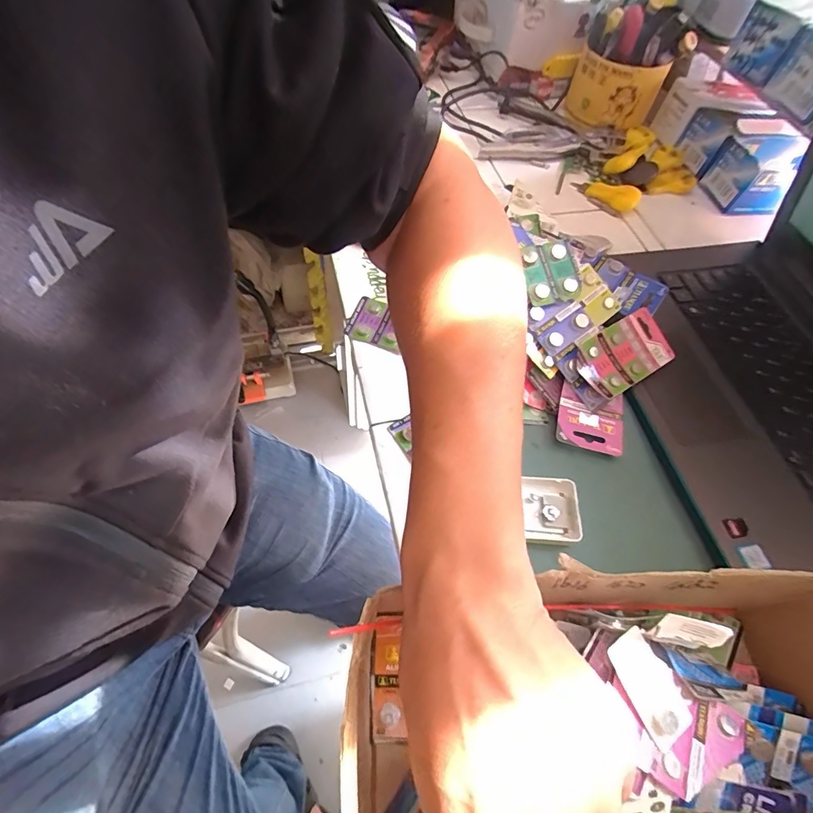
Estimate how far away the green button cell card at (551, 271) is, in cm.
36.4
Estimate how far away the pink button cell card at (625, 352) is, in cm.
36.6
